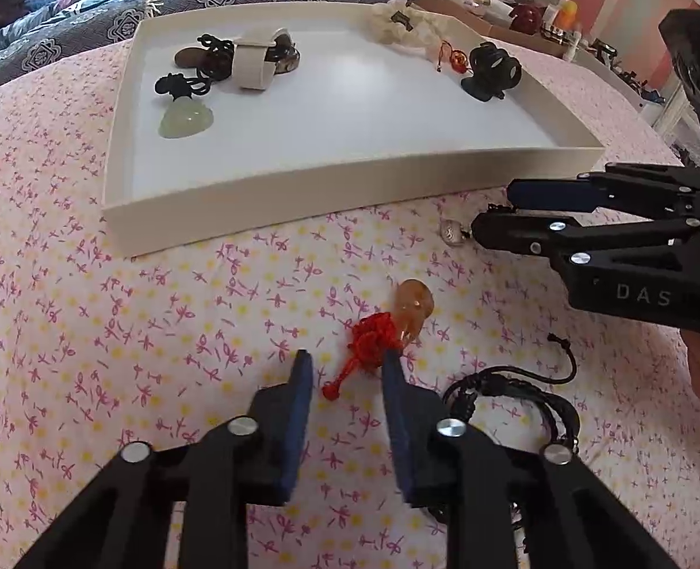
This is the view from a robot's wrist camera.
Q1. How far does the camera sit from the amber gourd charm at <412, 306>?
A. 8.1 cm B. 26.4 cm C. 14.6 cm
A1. C.

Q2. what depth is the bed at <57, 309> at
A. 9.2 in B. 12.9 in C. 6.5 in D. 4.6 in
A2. D.

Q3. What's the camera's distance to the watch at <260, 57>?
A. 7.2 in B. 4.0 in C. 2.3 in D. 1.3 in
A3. A.

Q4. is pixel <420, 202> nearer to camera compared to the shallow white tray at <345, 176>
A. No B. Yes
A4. A.

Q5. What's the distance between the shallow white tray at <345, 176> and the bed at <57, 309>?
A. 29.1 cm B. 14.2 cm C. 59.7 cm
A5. B.

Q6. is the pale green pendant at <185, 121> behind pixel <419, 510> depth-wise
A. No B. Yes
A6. B.

